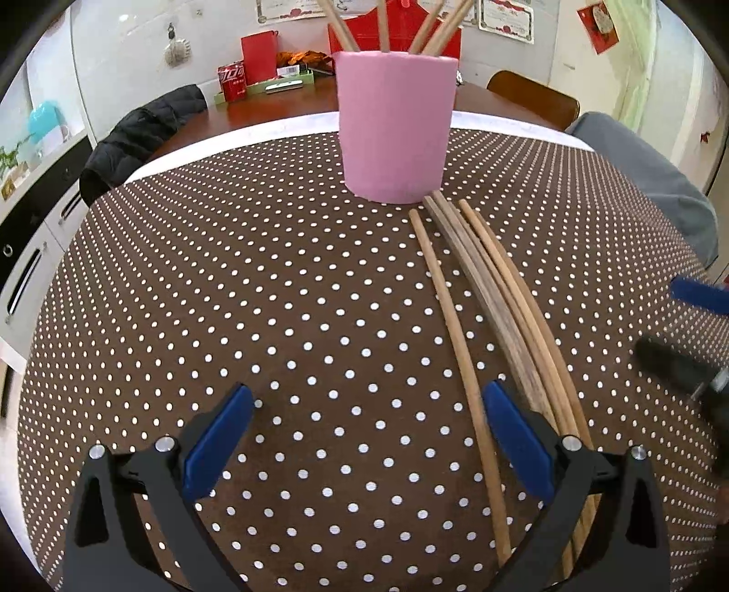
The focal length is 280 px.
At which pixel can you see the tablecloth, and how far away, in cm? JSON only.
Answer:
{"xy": [255, 292], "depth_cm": 14.0}

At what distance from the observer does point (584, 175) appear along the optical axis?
0.245 m

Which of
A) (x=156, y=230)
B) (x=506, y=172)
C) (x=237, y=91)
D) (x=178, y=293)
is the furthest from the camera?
(x=237, y=91)

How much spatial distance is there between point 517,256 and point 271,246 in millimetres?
152

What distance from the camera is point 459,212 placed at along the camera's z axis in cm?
17.3

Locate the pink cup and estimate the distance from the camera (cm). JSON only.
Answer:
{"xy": [395, 125], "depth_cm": 12.3}

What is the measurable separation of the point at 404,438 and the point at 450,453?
1.9cm

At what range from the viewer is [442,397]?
0.355ft

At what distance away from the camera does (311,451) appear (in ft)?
0.316

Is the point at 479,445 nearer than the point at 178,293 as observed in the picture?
Yes

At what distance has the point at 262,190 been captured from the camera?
7.90 inches

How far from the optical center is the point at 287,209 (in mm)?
183

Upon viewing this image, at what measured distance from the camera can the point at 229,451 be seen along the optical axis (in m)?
0.081

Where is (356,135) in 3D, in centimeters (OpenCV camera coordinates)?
(-0.5, -9.4, 13.5)

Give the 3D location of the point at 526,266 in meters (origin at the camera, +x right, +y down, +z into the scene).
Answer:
(0.098, -0.024, 0.152)

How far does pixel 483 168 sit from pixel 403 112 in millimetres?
141

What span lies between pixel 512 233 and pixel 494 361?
0.099m

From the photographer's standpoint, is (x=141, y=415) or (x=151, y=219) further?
(x=151, y=219)

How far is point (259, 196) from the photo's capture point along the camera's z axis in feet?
0.641
